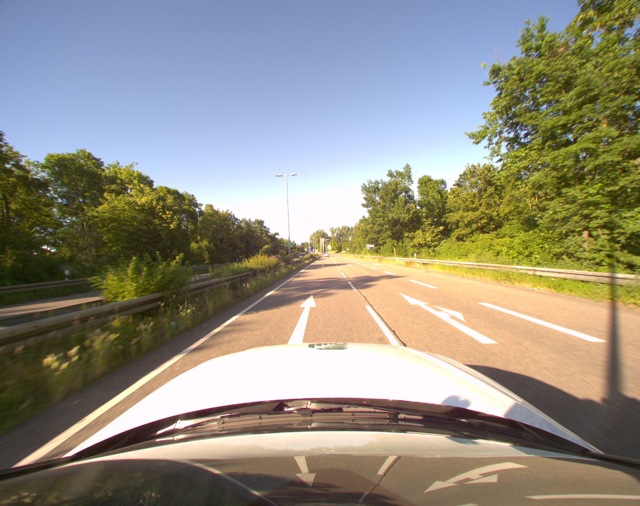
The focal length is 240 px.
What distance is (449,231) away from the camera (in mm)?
43131

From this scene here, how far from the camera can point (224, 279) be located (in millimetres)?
8572

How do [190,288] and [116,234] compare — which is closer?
[190,288]

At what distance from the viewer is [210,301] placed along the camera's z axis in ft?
21.1

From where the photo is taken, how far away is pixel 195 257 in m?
30.7

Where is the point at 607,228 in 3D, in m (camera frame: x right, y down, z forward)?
(10.21, -0.84, 8.64)

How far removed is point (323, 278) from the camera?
1421cm

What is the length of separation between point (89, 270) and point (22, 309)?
13777 mm

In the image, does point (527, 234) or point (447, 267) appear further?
point (447, 267)

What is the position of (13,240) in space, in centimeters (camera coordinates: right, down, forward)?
(-3387, -118, 2612)

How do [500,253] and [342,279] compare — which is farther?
[500,253]

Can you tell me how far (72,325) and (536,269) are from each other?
44.5ft

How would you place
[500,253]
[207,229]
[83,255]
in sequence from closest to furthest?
[500,253]
[83,255]
[207,229]

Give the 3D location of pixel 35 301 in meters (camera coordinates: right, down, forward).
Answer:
(-13.23, 2.24, 10.97)

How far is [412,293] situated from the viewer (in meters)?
8.78

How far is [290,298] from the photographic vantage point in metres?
8.13

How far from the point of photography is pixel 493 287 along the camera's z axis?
9736mm

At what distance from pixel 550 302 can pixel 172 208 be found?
29534mm

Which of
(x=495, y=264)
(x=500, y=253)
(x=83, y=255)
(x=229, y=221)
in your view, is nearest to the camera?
(x=495, y=264)

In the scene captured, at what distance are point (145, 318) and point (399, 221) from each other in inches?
1153

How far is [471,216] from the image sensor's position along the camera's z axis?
103 ft

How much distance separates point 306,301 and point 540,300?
7007 millimetres

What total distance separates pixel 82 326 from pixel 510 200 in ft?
134
